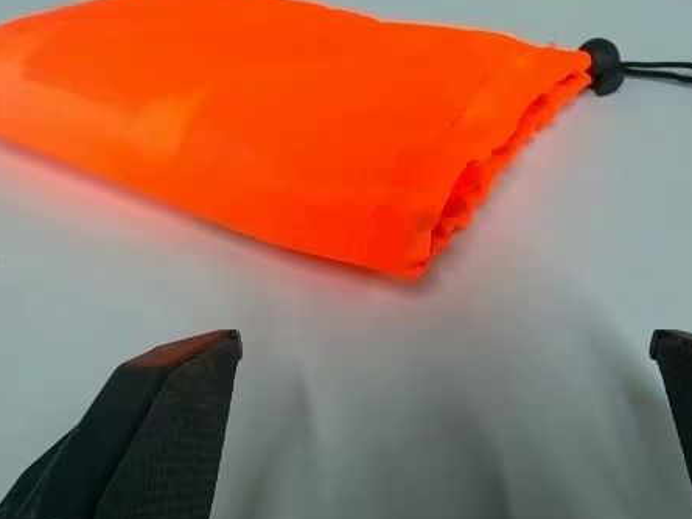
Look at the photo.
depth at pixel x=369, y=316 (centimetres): 15
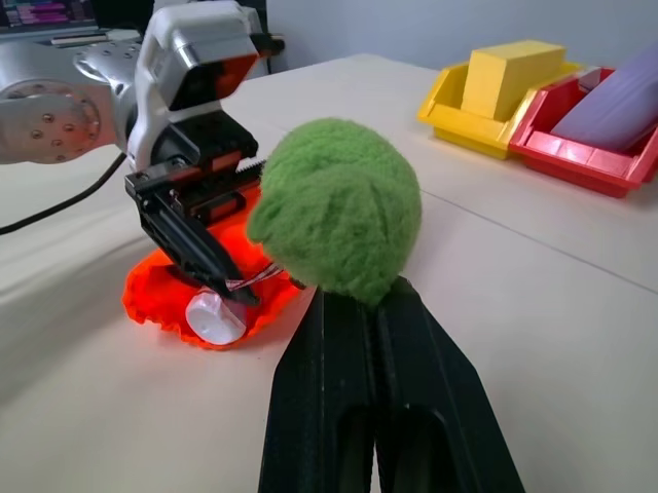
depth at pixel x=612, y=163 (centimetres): 37
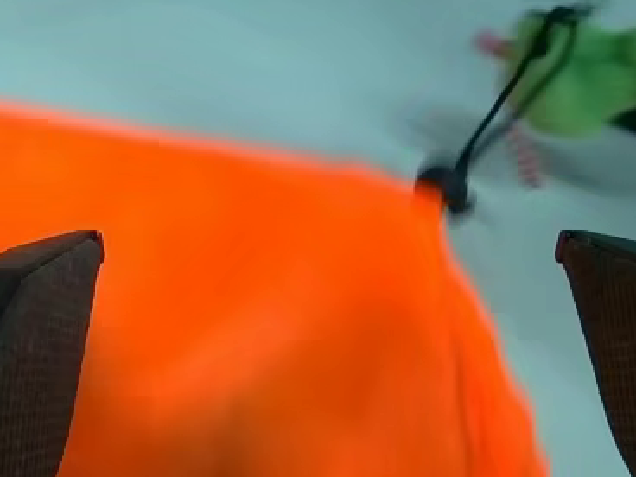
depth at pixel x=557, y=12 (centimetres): 24
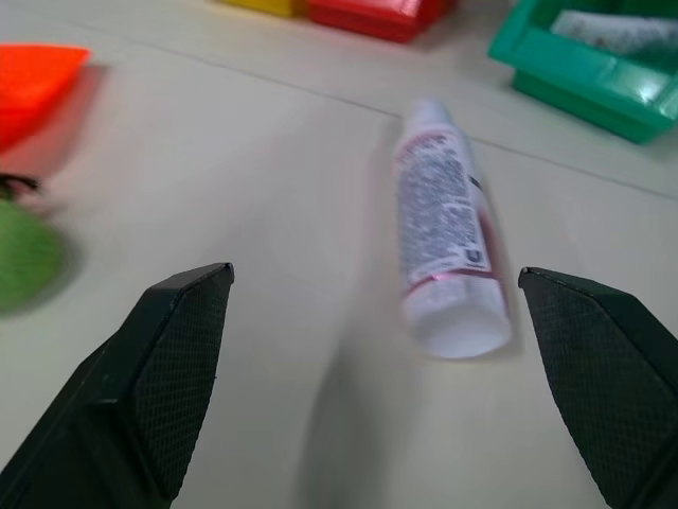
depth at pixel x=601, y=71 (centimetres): 24
